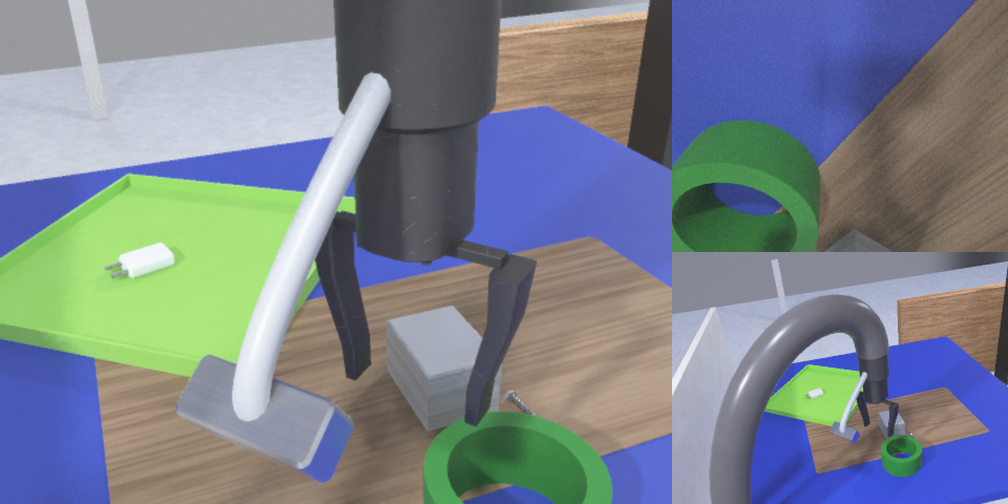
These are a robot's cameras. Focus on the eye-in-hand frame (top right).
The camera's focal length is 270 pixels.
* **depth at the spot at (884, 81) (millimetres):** 166
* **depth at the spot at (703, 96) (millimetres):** 166
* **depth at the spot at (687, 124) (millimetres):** 174
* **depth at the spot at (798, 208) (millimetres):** 147
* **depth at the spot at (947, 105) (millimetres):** 174
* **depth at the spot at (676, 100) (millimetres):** 166
